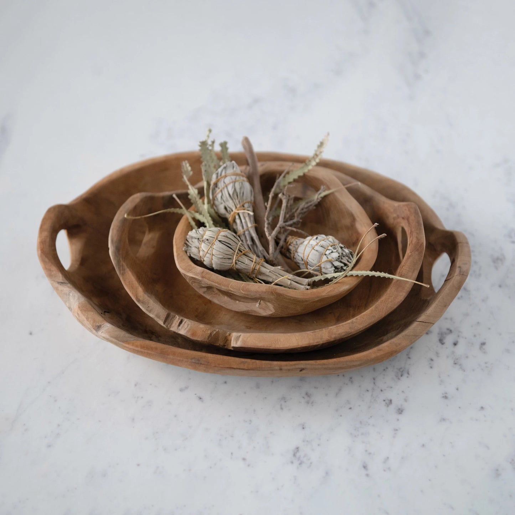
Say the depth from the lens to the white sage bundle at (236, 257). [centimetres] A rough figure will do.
80 centimeters

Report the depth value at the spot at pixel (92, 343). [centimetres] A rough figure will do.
86 centimeters

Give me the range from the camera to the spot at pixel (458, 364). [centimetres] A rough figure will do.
83 centimeters

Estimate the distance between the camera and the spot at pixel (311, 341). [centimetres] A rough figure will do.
73 centimeters

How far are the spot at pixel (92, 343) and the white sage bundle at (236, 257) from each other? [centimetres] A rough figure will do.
20 centimeters

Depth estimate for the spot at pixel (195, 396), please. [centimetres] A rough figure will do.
81 centimeters

